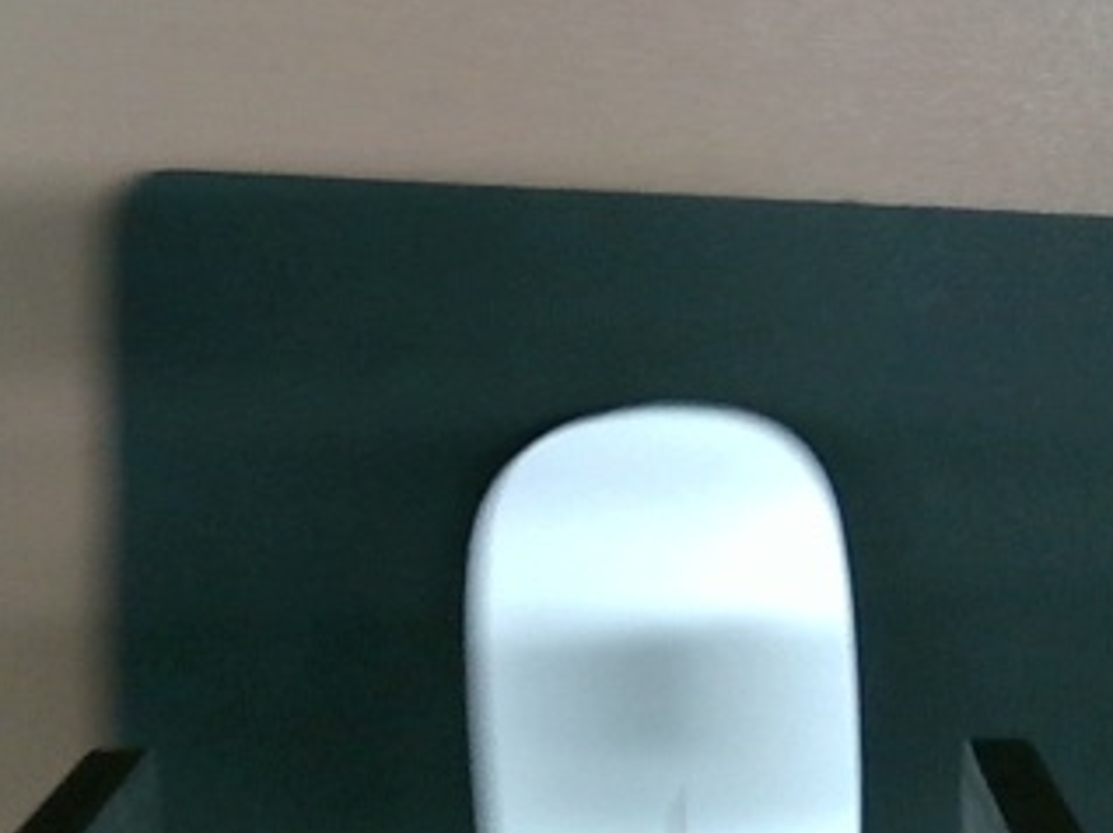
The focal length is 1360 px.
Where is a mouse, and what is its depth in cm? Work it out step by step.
Position in the image: (666, 733)
Edge pixels: (471, 753), (859, 733)
Span in pixels = sqrt((859 - 471)^2 + (753 - 733)^2) = 389 px
Physical span ≈ 6.1 cm
Distance from the camera = focal length * physical span / span in pixels = 1360 * 6.1 / 389 = 21.3 cm
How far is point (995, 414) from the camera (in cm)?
22.8
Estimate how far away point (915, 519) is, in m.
0.230
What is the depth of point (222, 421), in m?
0.222
